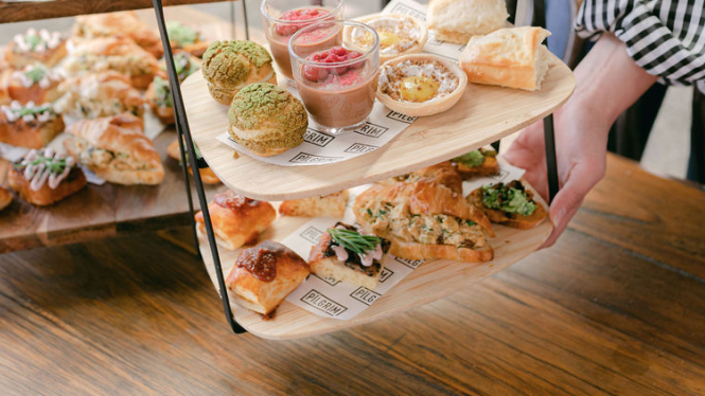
<question>Okay, and how long is the mini sandwich near (x=425, y=221)?
1: 0.216 m
2: 0.423 m
3: 0.111 m</question>
<answer>3</answer>
<question>When you look at this photo, can you tell me which of the two, the sugar-dusted pastry near (x=116, y=149) or the round wooden platter near (x=383, y=162), is positioned farther away from the camera that took it?
1: the sugar-dusted pastry
2: the round wooden platter</question>
<answer>1</answer>
<question>How long is the bread roll near (x=508, y=58), as best you can tell?
1: 0.010 m
2: 0.067 m
3: 0.036 m
4: 0.019 m</question>
<answer>2</answer>
<question>Tell me the width of the mini sandwich near (x=425, y=221) in the real world.
1: 0.042 m
2: 0.029 m
3: 0.060 m</question>
<answer>3</answer>
<question>Does the glass cup near (x=336, y=72) fit in 0.1 m of space side to side?
1: No
2: Yes</question>
<answer>2</answer>
<question>How wide does the hand have to open to take the sugar-dusted pastry near (x=116, y=149)?
1: 0.065 m
2: 0.143 m</question>
<answer>1</answer>
